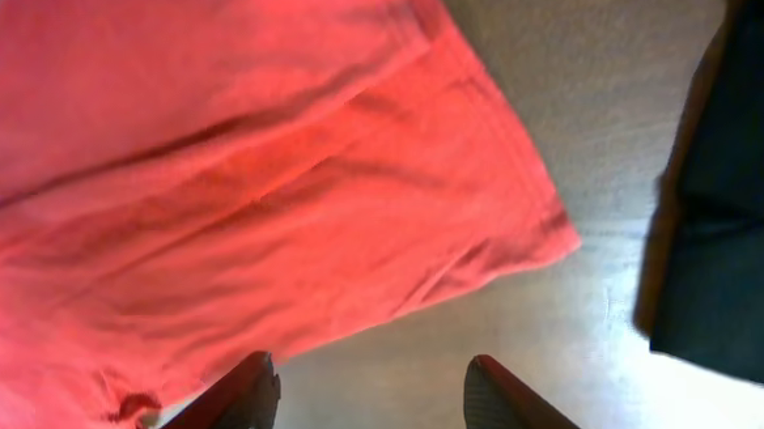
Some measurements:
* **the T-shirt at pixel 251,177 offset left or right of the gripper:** Left: 8.0 cm
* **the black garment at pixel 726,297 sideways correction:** Right: 19.3 cm
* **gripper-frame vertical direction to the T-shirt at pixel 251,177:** Down
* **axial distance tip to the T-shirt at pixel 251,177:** 20.0 cm
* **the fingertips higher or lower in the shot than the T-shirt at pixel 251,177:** Lower
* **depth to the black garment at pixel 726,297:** 22.7 cm
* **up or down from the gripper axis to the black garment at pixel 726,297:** Down
